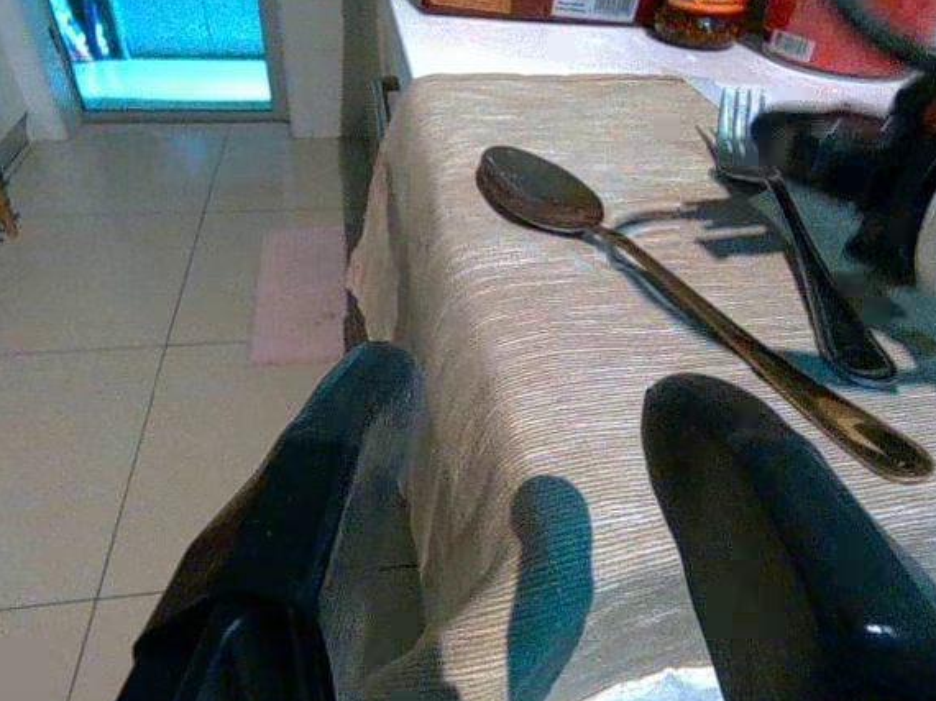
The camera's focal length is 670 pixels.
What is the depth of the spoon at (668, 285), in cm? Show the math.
Real size ≈ 19.9 cm
Edge pixels: (481, 156), (933, 469)
Apparent size = √((933 - 481)² + (469 - 156)²) = 550 px
Distance from the camera = focal length · real size / apparent size = 670 · 19.9 / 550 = 24.2 cm
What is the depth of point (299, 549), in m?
0.06
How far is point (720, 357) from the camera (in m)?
0.21
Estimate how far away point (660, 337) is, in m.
0.21
